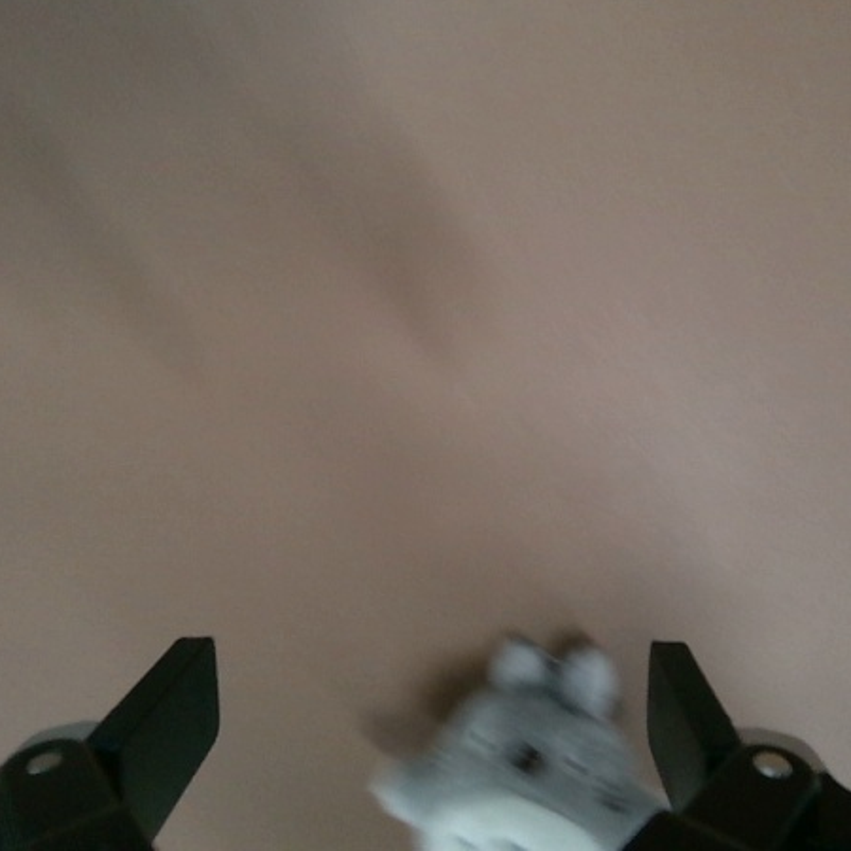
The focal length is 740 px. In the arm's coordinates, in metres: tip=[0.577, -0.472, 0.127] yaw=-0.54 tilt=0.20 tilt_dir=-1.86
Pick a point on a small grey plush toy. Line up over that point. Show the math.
Small grey plush toy: pixel (530, 766)
Going straight down, the gripper lands at: (435, 472)
Gap right in the image ≈ 0.032 m
Gap up in the image ≈ -0.102 m
Image right, in the arm's axes = (cos(yaw), sin(yaw)) = (cos(-0.54), sin(-0.54)) = (0.858, -0.514)
Image up, in the arm's axes = (-sin(yaw), cos(yaw)) = (0.514, 0.858)
Move = gap right × image right + gap up × image up = 0.032 × (0.858, -0.514) + (-0.102) × (0.514, 0.858) = (-0.025, -0.104) m
Target = tip + move = (0.577, -0.472) + (-0.025, -0.104) = (0.552, -0.576) m
Length of the move = √((-0.025)² + (-0.104)²) = 0.107 m
Lined up before the move (within 0.02 m)? 0.107 ≥ 0.02, so no
